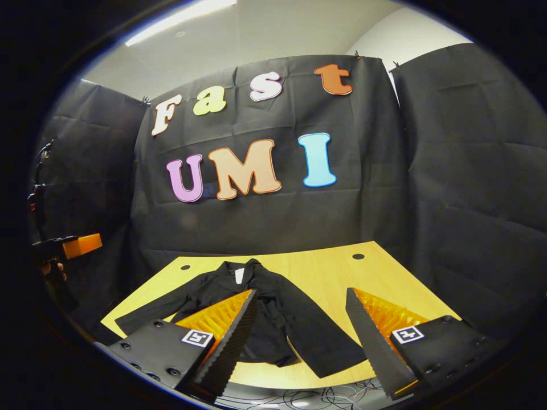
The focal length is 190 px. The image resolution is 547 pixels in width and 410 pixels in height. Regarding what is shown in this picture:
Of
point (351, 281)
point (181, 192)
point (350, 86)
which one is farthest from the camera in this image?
point (181, 192)

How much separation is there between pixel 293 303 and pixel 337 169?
0.742m

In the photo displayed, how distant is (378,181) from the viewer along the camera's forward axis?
0.880m

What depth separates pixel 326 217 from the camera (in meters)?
0.951

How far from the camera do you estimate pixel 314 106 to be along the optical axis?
882 millimetres

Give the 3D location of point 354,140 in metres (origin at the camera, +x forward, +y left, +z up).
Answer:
(0.861, -0.405, 0.389)

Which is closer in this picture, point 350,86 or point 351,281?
point 351,281

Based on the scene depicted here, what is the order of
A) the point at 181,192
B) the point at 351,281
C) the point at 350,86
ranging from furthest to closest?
the point at 181,192 → the point at 350,86 → the point at 351,281

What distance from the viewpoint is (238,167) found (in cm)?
100.6

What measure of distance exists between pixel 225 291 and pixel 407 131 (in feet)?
4.115

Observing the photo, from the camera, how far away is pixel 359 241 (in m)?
0.941

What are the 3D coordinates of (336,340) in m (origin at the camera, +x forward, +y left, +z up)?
(0.296, -0.131, -0.339)

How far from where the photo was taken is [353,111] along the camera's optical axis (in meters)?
0.842

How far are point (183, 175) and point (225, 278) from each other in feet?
2.553

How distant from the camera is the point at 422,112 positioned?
2.104 ft

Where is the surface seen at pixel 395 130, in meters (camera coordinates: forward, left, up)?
(0.804, -0.643, 0.491)

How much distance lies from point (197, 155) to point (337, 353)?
120.0 centimetres

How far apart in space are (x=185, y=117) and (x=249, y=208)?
82.9 cm

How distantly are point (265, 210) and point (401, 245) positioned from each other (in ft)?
2.752

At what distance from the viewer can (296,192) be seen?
3.191ft

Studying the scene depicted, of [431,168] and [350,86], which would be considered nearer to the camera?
[431,168]

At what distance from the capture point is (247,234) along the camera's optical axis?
1049 millimetres

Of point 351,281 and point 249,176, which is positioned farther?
point 249,176
